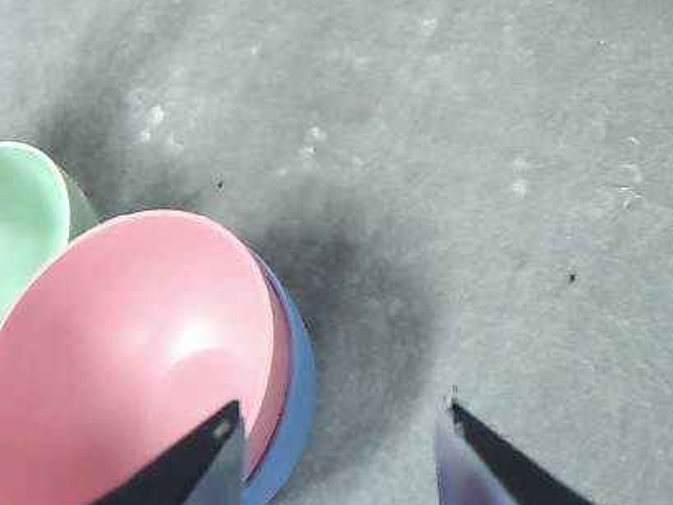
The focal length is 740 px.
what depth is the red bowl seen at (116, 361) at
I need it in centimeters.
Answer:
approx. 38.2 cm
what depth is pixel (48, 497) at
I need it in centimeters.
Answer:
approx. 32.1 cm
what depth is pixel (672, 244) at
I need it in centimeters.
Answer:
approx. 33.1 cm
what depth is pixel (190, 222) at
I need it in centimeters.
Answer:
approx. 32.7 cm
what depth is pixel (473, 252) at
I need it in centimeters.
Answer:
approx. 36.6 cm
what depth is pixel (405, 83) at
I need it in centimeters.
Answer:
approx. 42.4 cm
